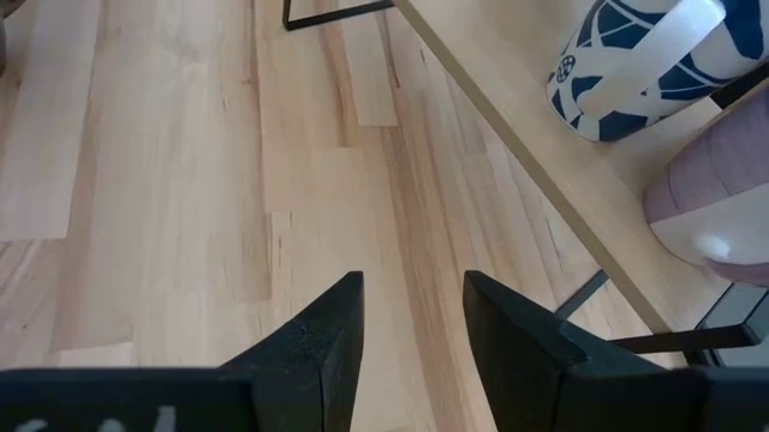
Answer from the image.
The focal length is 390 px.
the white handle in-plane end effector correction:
right: 10.9 centimeters, then up: 6.2 centimeters
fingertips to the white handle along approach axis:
8.8 centimeters
